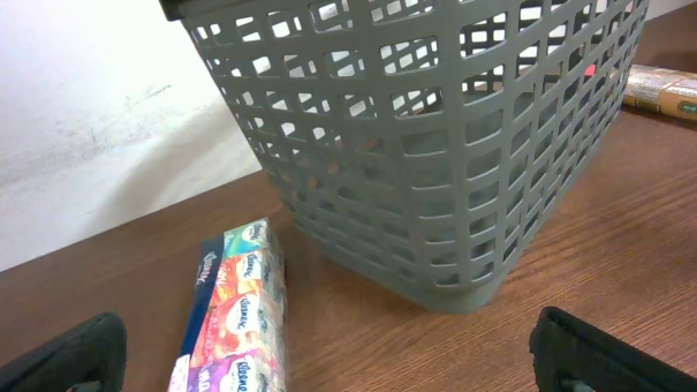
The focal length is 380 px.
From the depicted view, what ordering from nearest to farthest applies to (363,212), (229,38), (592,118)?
1. (229,38)
2. (363,212)
3. (592,118)

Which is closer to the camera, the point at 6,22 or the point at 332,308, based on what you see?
the point at 332,308

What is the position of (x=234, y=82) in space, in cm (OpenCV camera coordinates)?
(-7.6, -7.6, 24.9)

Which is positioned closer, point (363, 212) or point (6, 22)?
point (363, 212)

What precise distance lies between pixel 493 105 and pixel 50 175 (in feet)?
1.970

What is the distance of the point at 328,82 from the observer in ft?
0.635

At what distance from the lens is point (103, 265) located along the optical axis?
1.619 feet

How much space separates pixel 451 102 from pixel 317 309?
234 mm

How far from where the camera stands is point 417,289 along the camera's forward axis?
0.297 meters

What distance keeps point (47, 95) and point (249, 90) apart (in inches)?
16.07

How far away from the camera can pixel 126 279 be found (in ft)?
1.487

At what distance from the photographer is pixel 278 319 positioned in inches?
11.94

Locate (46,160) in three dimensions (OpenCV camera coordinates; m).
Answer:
(-0.420, -0.049, 0.513)

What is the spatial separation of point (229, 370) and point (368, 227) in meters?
0.132

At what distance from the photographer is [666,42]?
66.1 centimetres

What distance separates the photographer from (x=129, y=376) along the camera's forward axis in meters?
0.326

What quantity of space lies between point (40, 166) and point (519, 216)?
1.991ft

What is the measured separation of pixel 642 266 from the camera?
29.1cm

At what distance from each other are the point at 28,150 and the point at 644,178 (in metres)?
0.746

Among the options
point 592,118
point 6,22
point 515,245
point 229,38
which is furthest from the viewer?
point 6,22

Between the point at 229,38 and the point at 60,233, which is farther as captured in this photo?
the point at 60,233

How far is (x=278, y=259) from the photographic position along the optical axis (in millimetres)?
364

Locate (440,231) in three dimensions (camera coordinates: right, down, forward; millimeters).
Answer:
(58, 22, 234)
